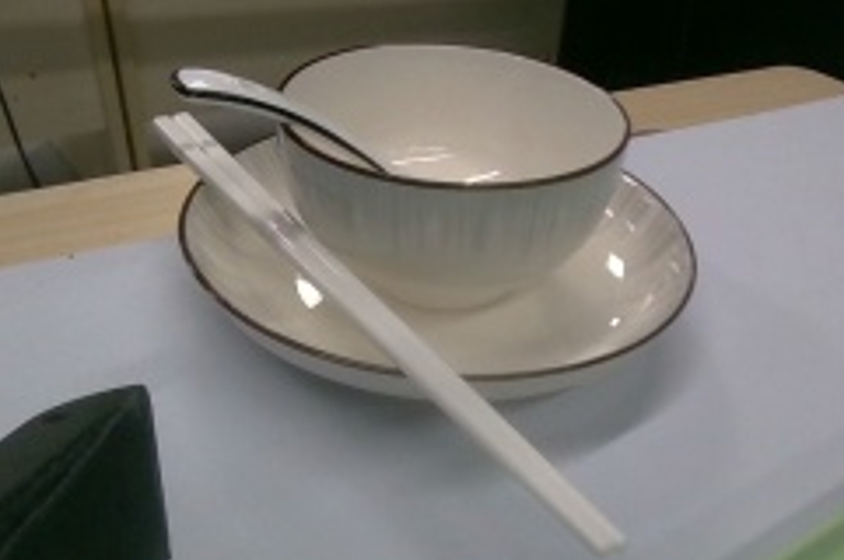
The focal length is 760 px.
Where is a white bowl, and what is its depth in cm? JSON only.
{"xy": [499, 138], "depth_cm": 28.9}
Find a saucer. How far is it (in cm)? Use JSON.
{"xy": [534, 344], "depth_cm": 26.3}
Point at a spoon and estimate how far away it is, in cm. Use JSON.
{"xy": [204, 85], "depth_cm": 20.7}
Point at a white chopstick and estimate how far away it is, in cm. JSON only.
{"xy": [201, 152], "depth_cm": 28.1}
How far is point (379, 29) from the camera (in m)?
1.593
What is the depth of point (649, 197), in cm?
30.4
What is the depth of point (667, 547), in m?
0.212
